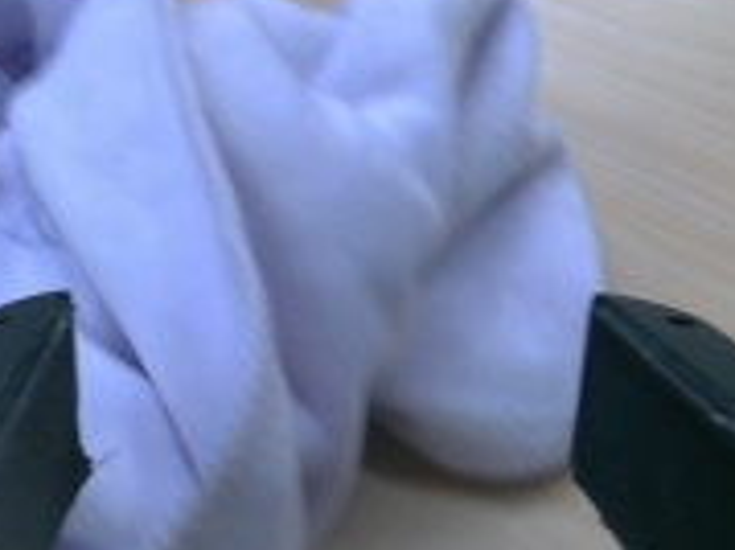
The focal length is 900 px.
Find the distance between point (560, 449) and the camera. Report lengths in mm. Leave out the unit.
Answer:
205
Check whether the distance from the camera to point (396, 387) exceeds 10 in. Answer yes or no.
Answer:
no
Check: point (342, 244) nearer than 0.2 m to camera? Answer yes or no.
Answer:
yes
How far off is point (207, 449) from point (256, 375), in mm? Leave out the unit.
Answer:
14
